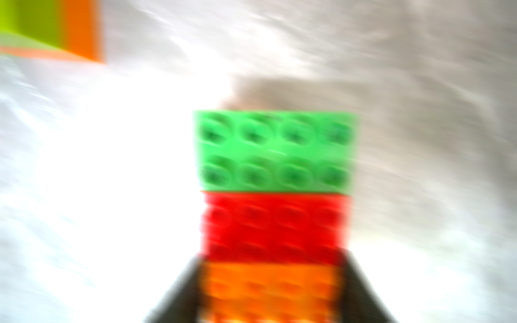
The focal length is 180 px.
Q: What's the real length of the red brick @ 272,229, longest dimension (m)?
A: 0.061 meters.
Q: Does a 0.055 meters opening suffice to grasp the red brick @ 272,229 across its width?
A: Yes.
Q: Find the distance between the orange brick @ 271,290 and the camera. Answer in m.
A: 0.081 meters.
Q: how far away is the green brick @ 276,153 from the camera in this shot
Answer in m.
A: 0.072 meters.
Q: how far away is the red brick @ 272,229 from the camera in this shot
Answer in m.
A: 0.077 meters.
